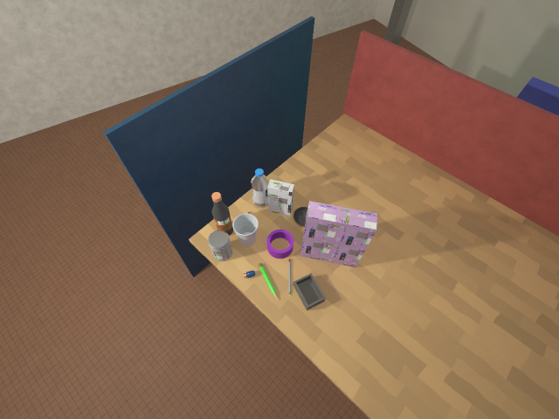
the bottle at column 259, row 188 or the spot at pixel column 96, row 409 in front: The bottle at column 259, row 188
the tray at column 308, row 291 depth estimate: 1081 millimeters
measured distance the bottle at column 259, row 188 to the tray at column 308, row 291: 413 millimeters
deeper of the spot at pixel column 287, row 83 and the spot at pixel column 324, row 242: The spot at pixel column 287, row 83
